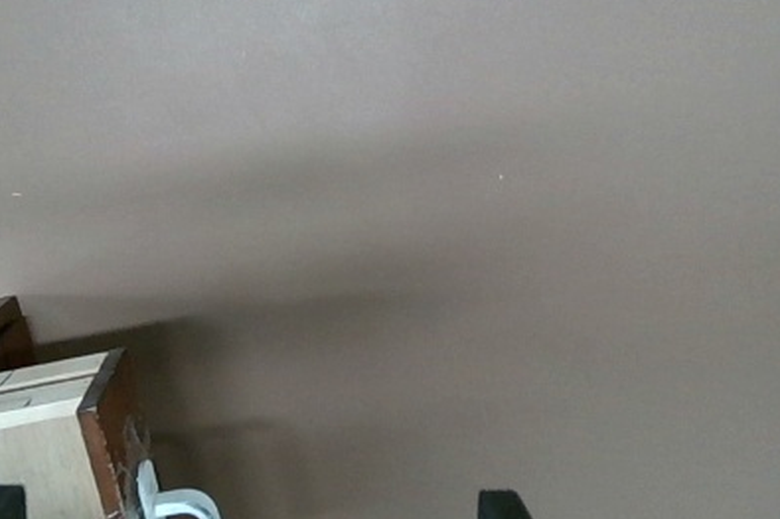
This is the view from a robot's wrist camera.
To aim at the long white bar handle near x=166, y=504, must I shift up or down in what my camera sees?
down
The long white bar handle near x=166, y=504, left of the hand or right of it?
left
Find the distance between the long white bar handle near x=166, y=504 and the camera. Roughly is fine.
around 41 centimeters
